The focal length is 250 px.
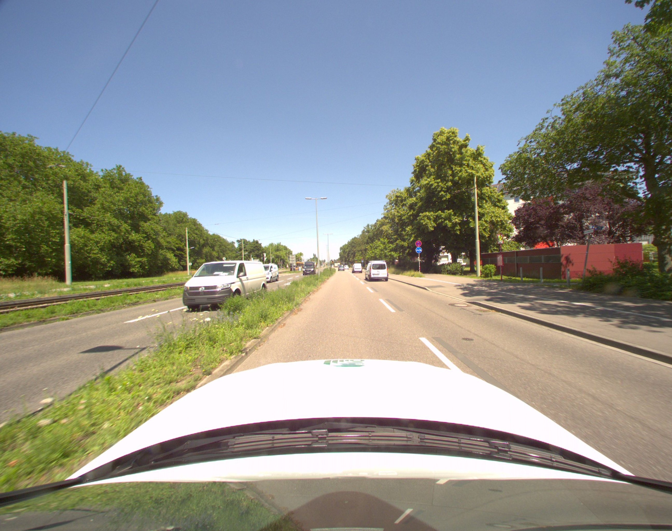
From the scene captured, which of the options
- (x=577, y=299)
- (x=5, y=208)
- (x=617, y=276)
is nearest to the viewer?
(x=577, y=299)

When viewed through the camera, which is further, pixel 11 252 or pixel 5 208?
pixel 11 252

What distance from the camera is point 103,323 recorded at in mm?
7998

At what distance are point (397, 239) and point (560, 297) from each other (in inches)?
1456

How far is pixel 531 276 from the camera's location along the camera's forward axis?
782 inches

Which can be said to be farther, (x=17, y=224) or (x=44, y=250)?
(x=44, y=250)

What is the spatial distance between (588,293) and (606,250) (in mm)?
10392

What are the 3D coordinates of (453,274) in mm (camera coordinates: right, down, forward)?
(11321, 1048, 25293)

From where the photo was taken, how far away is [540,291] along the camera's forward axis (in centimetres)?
1093

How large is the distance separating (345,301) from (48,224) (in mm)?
42973

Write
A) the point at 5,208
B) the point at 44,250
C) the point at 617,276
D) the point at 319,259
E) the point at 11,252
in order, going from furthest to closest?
the point at 44,250
the point at 11,252
the point at 5,208
the point at 319,259
the point at 617,276

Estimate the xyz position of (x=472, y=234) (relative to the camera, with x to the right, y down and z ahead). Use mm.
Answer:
(15418, -3386, 29465)

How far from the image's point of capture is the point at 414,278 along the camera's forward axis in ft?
73.5

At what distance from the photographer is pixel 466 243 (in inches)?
1181

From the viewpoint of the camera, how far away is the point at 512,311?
733 centimetres

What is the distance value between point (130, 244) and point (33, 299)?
138 feet

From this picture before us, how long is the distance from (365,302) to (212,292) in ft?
19.6

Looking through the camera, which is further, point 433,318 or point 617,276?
point 617,276

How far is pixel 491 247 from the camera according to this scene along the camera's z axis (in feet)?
93.4

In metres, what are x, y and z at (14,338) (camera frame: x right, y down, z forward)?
(-8.57, 1.92, 6.60)

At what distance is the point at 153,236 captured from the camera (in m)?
50.2

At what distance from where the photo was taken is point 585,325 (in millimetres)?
5461

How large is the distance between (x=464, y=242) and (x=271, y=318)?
95.6ft
